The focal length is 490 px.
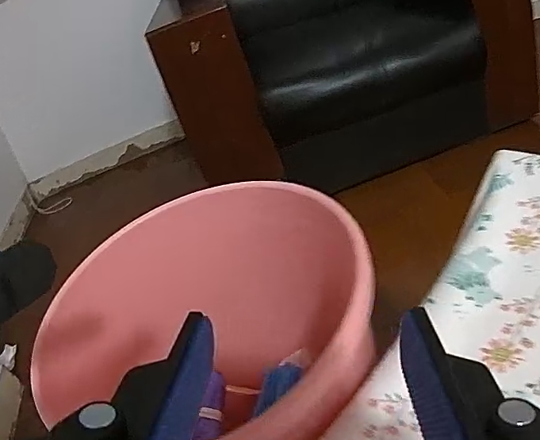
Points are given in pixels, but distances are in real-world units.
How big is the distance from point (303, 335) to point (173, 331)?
0.364ft

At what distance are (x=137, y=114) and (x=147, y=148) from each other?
0.135m

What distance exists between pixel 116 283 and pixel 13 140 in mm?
1661

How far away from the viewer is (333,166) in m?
1.150

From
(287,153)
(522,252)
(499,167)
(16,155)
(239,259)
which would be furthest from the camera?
(16,155)

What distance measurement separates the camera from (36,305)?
1257 millimetres

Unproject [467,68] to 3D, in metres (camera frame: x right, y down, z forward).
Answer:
(0.455, -0.350, 1.029)

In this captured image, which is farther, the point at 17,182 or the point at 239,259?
the point at 17,182

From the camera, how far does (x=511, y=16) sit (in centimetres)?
98.3

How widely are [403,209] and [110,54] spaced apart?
3.834 ft

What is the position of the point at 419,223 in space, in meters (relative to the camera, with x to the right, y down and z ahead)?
(0.328, 0.009, 1.037)

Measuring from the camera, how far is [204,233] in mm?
377

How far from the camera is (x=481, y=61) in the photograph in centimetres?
102.3

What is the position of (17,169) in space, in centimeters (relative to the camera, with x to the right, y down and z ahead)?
(-100.8, -18.8, 174.9)

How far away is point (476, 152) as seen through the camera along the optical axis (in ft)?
3.813

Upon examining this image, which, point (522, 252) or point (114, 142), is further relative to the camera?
point (114, 142)

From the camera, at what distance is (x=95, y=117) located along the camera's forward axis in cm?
173.9

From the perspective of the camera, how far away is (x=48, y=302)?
1235 millimetres

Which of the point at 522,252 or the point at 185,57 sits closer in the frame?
the point at 522,252

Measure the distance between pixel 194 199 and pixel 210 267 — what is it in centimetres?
5.7

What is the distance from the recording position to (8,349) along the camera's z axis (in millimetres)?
1114

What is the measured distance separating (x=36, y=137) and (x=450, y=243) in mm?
1544

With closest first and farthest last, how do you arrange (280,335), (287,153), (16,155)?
(280,335) < (287,153) < (16,155)
